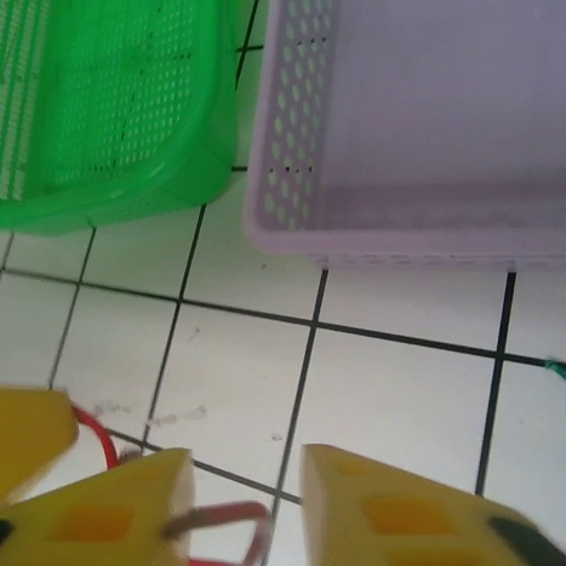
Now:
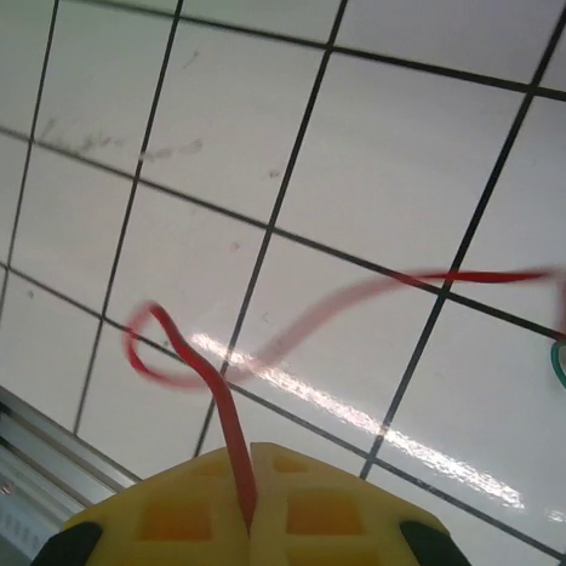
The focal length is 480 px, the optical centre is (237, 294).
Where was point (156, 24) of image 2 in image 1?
[163, 306]
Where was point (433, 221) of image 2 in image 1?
[439, 481]
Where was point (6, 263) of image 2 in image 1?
hidden
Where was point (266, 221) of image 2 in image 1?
[273, 485]
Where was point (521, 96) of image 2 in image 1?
[492, 360]
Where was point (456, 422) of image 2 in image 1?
out of view
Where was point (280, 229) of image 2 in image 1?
[289, 493]
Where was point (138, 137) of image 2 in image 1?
[146, 404]
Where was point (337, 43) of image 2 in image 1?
[320, 320]
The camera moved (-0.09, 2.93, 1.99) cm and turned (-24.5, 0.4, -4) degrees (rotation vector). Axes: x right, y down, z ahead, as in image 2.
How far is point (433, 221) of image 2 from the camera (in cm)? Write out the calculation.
In image 1: (439, 481)
Lens distortion: small
Corrected for the turn = (439, 481) rotated by (24.5, -0.4, 4) degrees = (415, 279)
Disparity in y = 279 - 221 = 58 px
Pixels from centre = 279 - 294 = -15 px
Depth = (focal length · move down - pixels from centre · move ahead) / disparity = (480 · 2.93 - (-15) · 1.99) / 58 = (1406.4 - (-29.85)) / 58 = 1436.25 / 58 = 24.8 cm
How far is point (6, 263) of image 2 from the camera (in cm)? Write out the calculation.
In image 1: hidden, so can't triangulate
Depth by eye ≈ 37.5 cm
